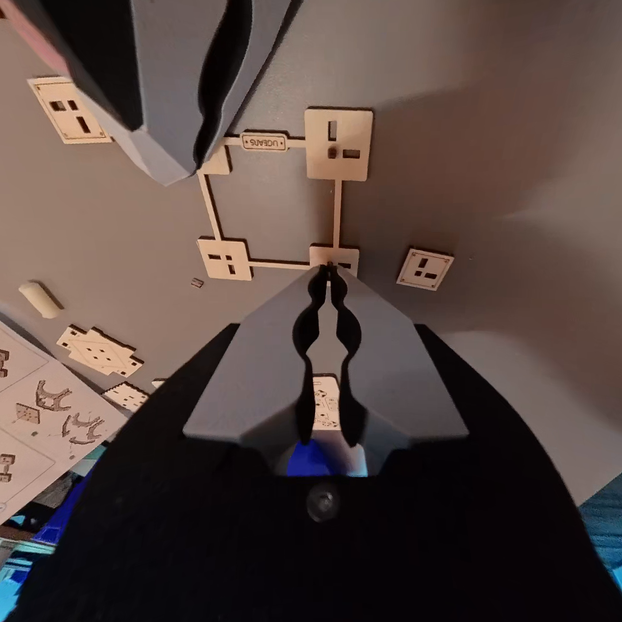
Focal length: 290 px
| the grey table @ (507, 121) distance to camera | 10.0cm |
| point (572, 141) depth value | 10.1cm |
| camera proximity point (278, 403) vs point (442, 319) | point (278, 403) |
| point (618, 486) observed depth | 203.9cm |
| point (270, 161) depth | 12.4cm |
